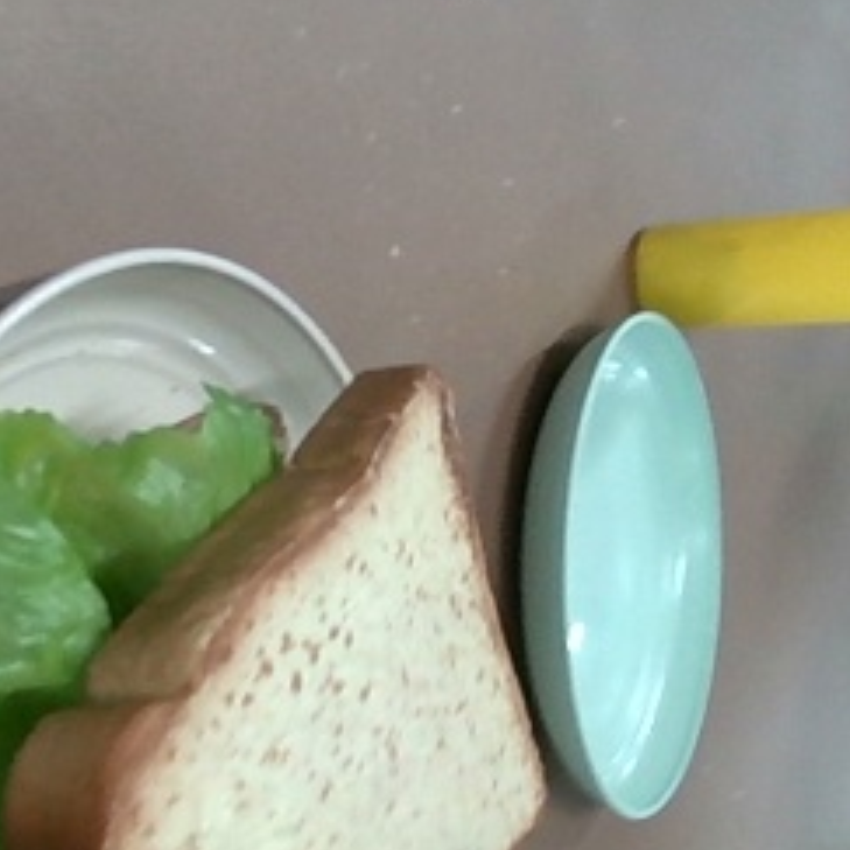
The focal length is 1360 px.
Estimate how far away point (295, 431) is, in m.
0.336
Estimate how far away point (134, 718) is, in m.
0.205
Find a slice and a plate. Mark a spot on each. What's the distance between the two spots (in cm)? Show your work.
Slice: pixel (267, 823), depth ≈ 22.7 cm
Plate: pixel (627, 501), depth ≈ 59.0 cm
Difference across the image ≈ 16.1 cm
Depth difference = 59.0 − 22.7 = 36.3 cm
Straight-line distance = √(difference across the image² + depth difference²) = √(16.1² + 36.3²) = 39.7 cm
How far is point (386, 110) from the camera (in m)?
0.416
